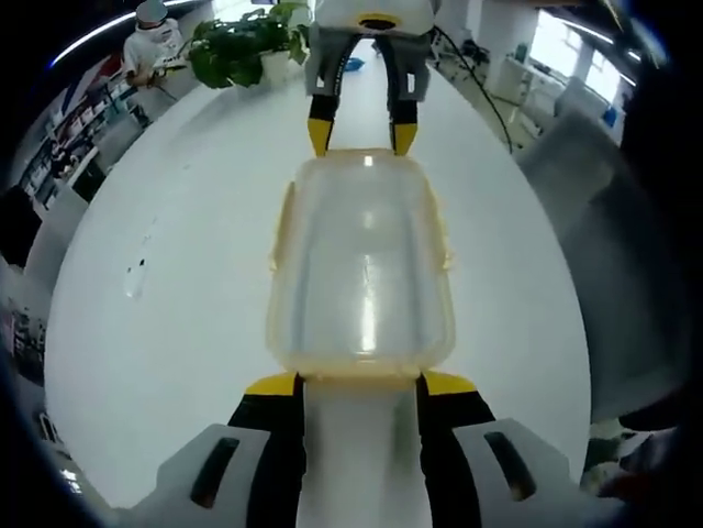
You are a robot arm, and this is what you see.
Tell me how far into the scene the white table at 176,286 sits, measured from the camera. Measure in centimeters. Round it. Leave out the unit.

21

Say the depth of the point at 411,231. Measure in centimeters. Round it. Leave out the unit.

21

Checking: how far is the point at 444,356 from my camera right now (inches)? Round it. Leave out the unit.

7

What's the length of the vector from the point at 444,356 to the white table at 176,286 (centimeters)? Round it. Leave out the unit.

29

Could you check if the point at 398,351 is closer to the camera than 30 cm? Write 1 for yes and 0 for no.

1

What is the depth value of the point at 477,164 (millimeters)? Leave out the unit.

303

